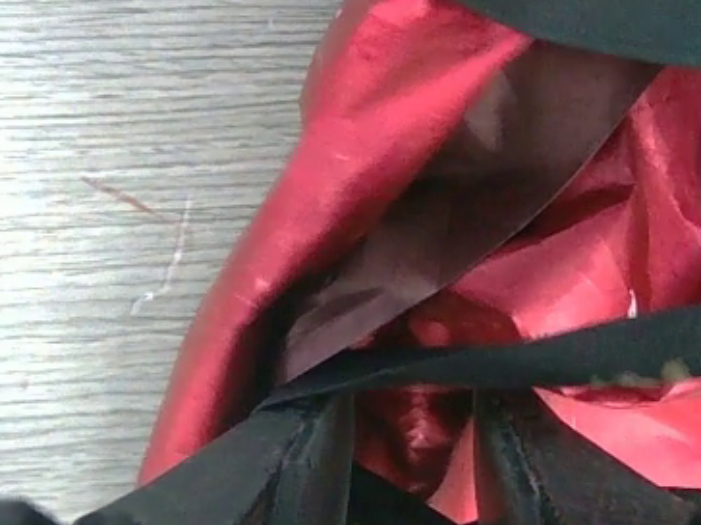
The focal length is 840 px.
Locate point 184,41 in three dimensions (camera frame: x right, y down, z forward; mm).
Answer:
(-28, -38, 146)

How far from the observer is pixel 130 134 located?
0.150 metres

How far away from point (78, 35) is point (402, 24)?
0.069m

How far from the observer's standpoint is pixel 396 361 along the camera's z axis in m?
0.109

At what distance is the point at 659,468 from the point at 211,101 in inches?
4.26

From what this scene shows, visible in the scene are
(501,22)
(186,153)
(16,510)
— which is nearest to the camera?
(16,510)

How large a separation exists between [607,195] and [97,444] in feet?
0.353

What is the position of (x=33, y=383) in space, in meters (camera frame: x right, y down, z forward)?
(-0.059, 0.023, 0.161)

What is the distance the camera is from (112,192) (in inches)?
6.01

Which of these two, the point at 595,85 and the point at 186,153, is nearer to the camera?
the point at 595,85

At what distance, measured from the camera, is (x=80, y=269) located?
15.6cm

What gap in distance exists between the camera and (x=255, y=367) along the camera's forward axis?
4.61 inches

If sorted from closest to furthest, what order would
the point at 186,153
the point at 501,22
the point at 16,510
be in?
the point at 16,510 < the point at 501,22 < the point at 186,153

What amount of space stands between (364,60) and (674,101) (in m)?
0.041

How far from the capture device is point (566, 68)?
0.323 feet

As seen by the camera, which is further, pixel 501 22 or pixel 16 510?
pixel 501 22

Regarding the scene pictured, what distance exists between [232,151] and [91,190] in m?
0.026

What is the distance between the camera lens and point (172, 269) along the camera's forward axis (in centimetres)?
15.7

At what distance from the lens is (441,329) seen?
11.9cm

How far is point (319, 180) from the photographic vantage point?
105 millimetres

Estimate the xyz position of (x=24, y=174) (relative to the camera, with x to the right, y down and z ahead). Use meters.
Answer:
(-0.057, -0.015, 0.151)

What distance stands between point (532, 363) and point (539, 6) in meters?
0.040
